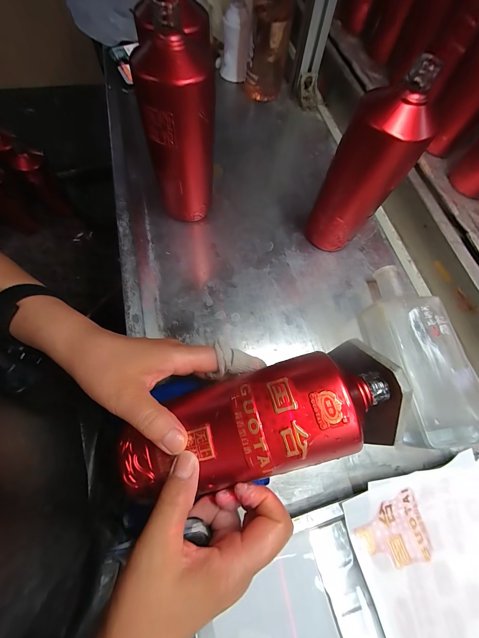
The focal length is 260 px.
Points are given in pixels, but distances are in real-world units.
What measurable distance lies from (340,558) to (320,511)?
0.166 feet

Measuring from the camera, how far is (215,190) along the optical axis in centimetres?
44.9

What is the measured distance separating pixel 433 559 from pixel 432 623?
0.050 m

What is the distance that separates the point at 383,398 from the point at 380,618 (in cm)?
22.3

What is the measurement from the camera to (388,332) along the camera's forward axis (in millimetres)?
322

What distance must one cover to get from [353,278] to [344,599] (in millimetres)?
371

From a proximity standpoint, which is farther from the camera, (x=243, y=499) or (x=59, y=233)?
(x=59, y=233)

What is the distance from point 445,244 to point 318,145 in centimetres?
30.9

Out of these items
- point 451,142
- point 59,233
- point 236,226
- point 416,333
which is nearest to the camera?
point 416,333

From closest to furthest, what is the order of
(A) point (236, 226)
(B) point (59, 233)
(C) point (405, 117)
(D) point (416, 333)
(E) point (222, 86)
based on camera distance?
(C) point (405, 117)
(D) point (416, 333)
(A) point (236, 226)
(E) point (222, 86)
(B) point (59, 233)

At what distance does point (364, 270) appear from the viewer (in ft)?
1.340

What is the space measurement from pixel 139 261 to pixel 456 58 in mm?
627

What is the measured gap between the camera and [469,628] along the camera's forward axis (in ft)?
0.807

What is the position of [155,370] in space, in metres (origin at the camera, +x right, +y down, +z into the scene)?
(-0.066, 0.041, 0.206)

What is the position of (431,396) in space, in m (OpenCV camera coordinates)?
(0.213, 0.086, 0.289)

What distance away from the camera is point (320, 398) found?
0.183m

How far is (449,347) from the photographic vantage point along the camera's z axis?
1.046ft

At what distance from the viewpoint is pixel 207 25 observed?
31.0 centimetres

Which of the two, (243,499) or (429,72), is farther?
(429,72)

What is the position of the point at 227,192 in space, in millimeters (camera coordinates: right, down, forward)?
(-21, -221, 453)

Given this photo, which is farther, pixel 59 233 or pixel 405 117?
pixel 59 233

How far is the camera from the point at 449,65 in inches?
17.73

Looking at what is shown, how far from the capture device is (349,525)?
266 millimetres
